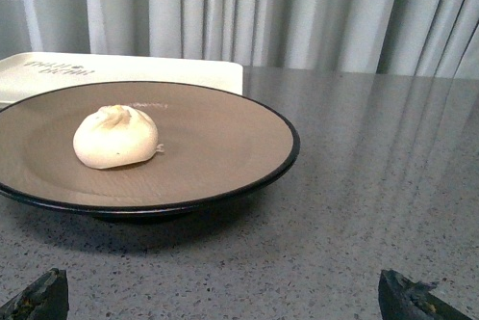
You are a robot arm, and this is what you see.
**Hit the bun from its right side, as seen in the image: would it move toward the picture's middle?
a) no
b) yes**
a) no

**Which way should the gripper drift, left or right, to steer clear of the bun?
a) left
b) right**
b) right

